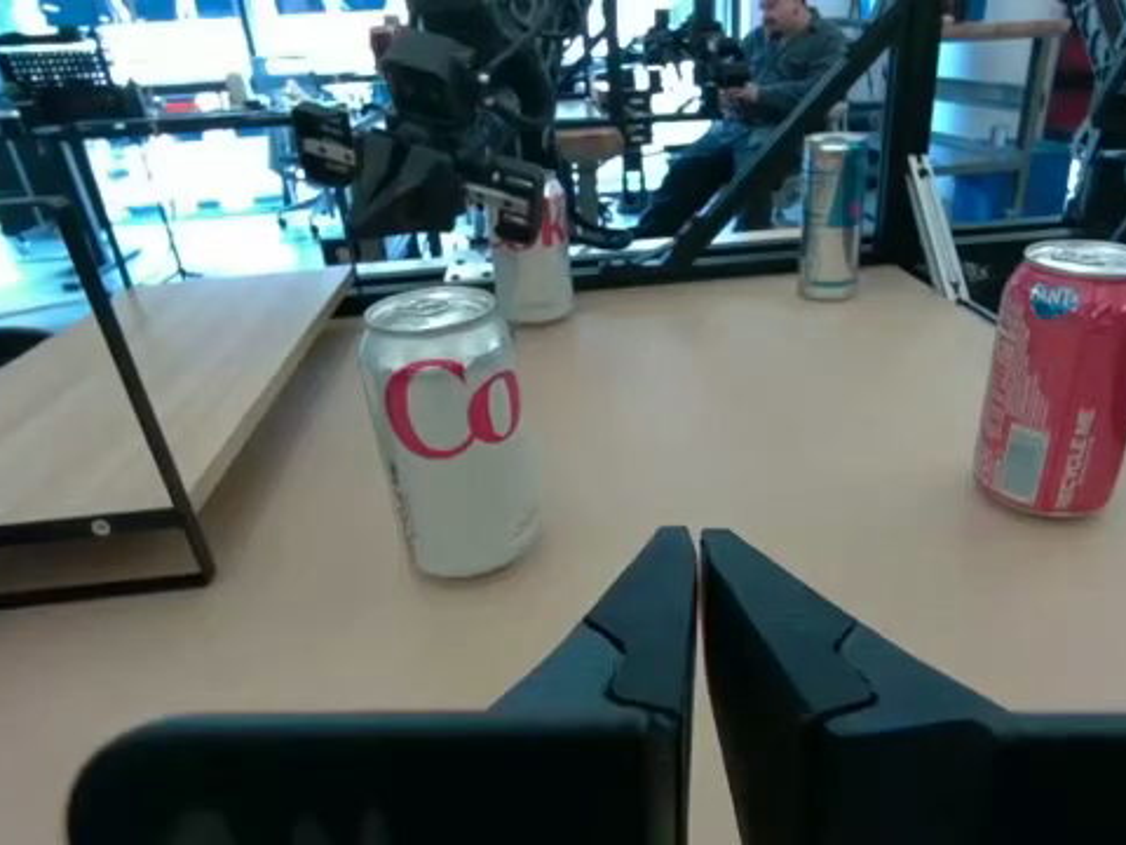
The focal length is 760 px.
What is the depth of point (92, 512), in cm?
33.4
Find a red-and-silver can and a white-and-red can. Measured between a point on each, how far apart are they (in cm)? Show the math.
Red-and-silver can: at (1082, 296), depth ≈ 33.2 cm
White-and-red can: at (531, 266), depth ≈ 64.3 cm
Difference across the image ≈ 29.1 cm
Depth difference = 64.3 - 33.2 = 31.1 cm
Distance = √(difference across the image² + depth difference²) = √(29.1² + 31.1²) = 42.6 cm
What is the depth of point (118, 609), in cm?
33.8
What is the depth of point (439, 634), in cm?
31.9
